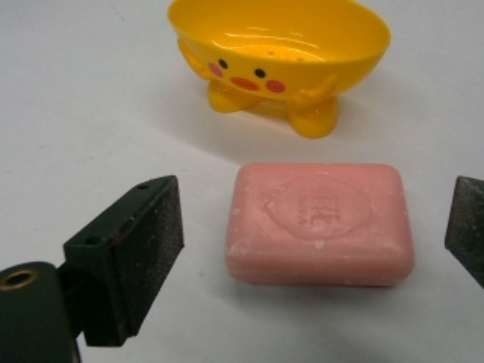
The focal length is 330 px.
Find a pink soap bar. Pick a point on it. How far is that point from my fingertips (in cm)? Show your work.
Where the fingertips would meet: pixel (312, 200), depth ≈ 11.2 cm
Pink soap bar: pixel (319, 227), depth ≈ 13.4 cm
Ahead = object depth - fingertip depth = 13.4 - 11.2 = 2.2 cm
Right of the fingertips ≈ 0.5 cm
Down from the fingertips ≈ 1.2 cm
Straight-line distance = √(ahead² + right² + down²) = √(2.2² + 0.5² + 1.2²) = 2.6 cm
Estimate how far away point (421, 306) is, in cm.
14.2
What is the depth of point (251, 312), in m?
0.143
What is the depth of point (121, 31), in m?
0.282
